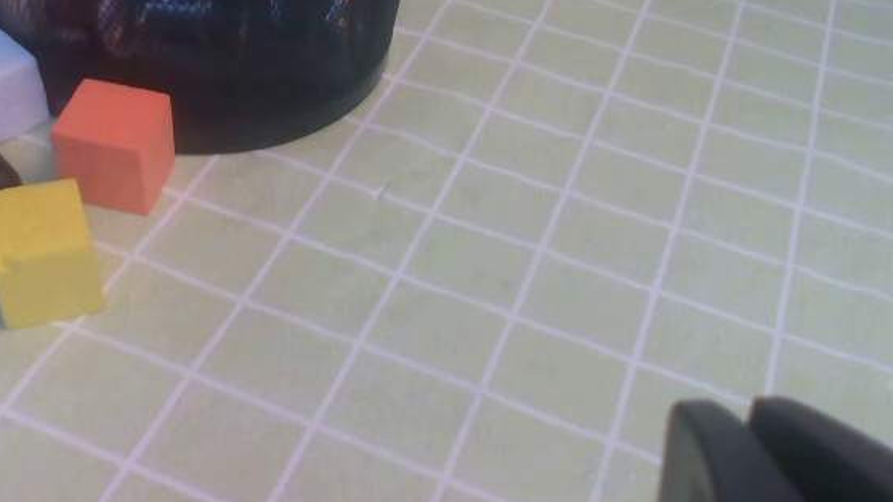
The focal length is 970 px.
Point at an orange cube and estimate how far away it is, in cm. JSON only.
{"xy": [114, 129], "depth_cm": 38.5}
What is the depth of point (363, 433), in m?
0.341
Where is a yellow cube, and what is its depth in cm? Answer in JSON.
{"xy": [39, 252], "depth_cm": 33.8}
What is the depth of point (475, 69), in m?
0.489
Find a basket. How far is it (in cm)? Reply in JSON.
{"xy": [246, 5], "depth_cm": 40.7}
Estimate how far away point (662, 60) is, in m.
0.507
